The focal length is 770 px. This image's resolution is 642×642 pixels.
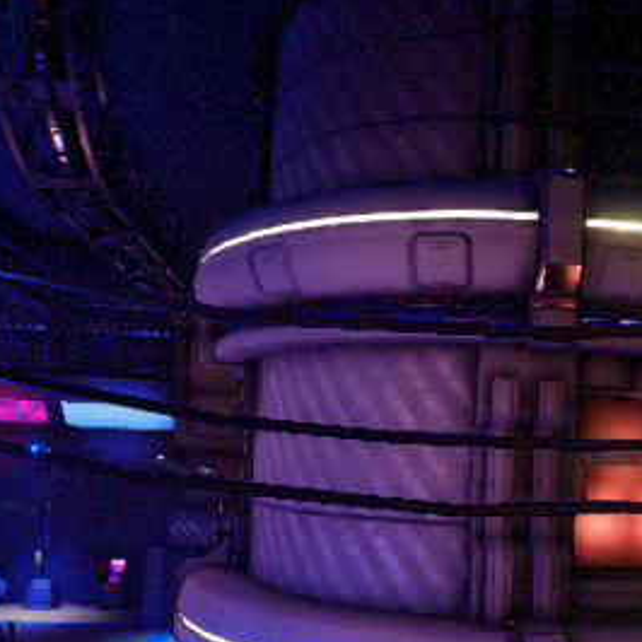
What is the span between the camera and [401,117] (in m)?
9.41

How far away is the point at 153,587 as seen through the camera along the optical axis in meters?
26.5

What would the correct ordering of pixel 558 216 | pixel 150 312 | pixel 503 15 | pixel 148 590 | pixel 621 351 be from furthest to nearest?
pixel 150 312
pixel 148 590
pixel 503 15
pixel 621 351
pixel 558 216

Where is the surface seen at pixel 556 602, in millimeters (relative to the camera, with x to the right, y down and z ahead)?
(2526, 3025, 7784)

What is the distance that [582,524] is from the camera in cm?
849

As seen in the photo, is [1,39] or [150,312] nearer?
[1,39]

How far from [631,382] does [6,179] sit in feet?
54.6

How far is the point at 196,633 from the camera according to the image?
917 centimetres

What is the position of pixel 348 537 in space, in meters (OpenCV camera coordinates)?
(0.34, 2.54, 8.77)

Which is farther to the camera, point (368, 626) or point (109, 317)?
point (109, 317)

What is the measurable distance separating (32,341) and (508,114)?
1012 inches

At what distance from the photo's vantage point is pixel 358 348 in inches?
360

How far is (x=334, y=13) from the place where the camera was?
10.3 metres

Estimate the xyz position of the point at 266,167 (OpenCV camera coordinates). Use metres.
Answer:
(-0.74, -2.19, 11.86)

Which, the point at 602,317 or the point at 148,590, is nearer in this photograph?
the point at 602,317

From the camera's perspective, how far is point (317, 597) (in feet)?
29.2

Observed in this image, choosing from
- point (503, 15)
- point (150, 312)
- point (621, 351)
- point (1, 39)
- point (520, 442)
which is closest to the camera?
point (520, 442)

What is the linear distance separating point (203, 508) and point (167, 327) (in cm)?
699

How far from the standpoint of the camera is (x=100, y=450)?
1228 inches

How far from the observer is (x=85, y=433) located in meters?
31.3

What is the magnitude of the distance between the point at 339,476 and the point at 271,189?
14.9ft

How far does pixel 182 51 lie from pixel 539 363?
26.6 feet

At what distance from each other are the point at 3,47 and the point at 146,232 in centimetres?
358
